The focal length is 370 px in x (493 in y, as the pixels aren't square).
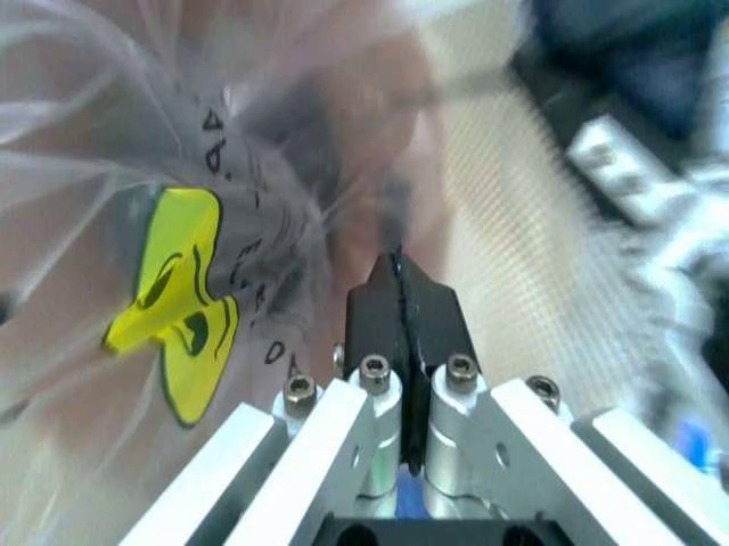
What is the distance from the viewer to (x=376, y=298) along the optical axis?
122 millimetres
